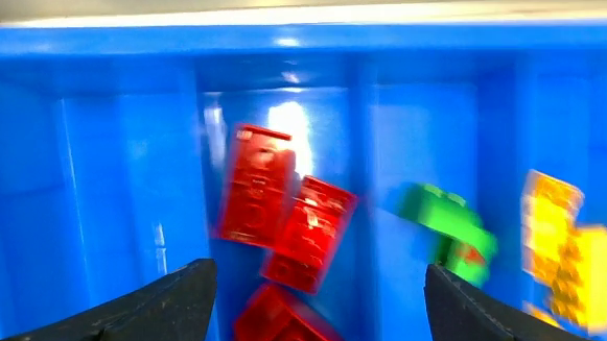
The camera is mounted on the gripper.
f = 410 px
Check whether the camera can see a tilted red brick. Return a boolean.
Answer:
True
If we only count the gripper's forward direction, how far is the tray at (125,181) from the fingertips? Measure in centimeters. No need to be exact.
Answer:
9 centimetres
